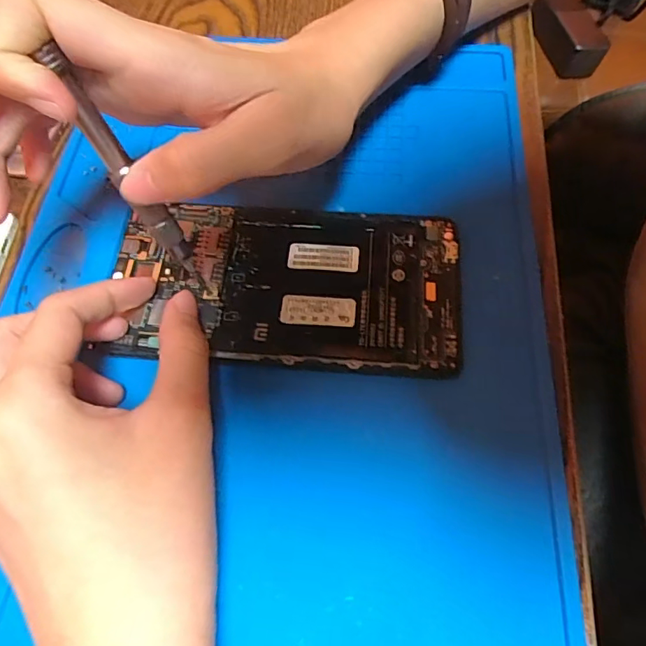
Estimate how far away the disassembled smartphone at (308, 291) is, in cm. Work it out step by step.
Opposite edges: (113, 278), (461, 298)
Actual size across the line of sight ≈ 14.7 cm
Size in the image = √((461 − 113)² + (298 − 278)²) = 349 px
Focal length ≈ 510 px
Depth = focal length × actual size / size in the image = 510 × 14.7 / 349 = 21.5 cm
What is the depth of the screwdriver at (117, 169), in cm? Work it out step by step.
Opposite edges: (41, 48), (203, 287)
Actual size across the line of sight ≈ 9.7 cm
Size in the image = √((203 − 41)² + (287 − 48)²) = 289 px
Depth = focal length × actual size / size in the image = 510 × 9.7 / 289 = 17.1 cm
